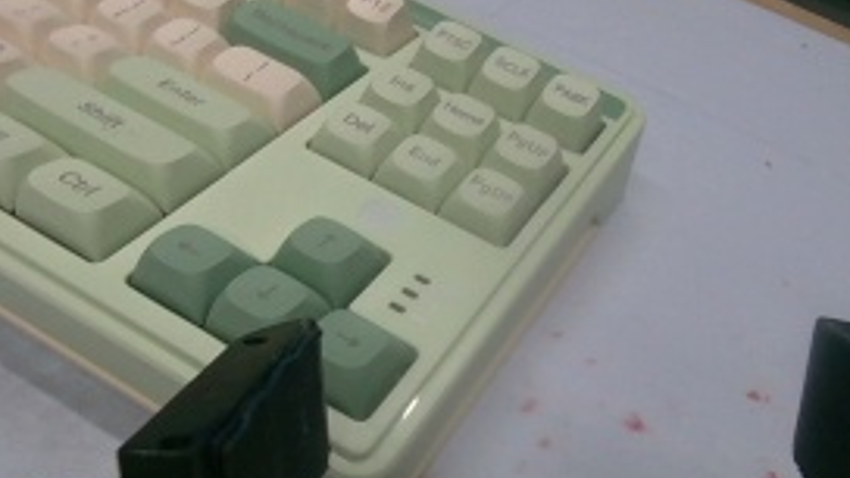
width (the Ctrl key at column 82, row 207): 2 cm
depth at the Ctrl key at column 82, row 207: 14 cm
